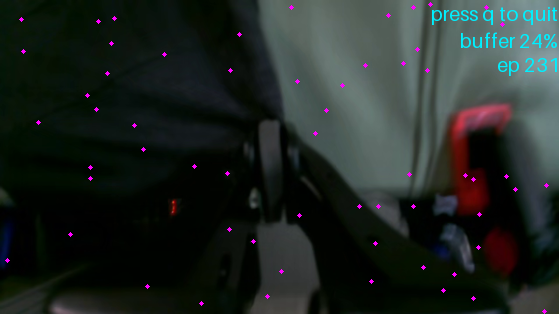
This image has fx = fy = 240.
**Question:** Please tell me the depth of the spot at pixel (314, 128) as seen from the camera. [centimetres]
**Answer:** Close to 15.8 centimeters.

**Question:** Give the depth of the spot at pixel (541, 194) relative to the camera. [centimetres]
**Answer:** 12.1 centimeters.

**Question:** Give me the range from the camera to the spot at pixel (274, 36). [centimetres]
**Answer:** 15.6 centimeters from the camera.

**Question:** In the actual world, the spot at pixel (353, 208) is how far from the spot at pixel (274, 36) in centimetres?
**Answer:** The distance is about 13.1 centimeters.

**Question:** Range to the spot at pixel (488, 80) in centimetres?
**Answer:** It's about 14.7 centimeters away.

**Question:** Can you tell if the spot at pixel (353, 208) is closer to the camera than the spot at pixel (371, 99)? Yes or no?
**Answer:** Yes.

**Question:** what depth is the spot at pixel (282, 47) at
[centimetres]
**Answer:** Somewhere near 15.6 centimeters.

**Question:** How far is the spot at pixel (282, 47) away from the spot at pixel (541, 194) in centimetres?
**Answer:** I get 16.5 centimeters.

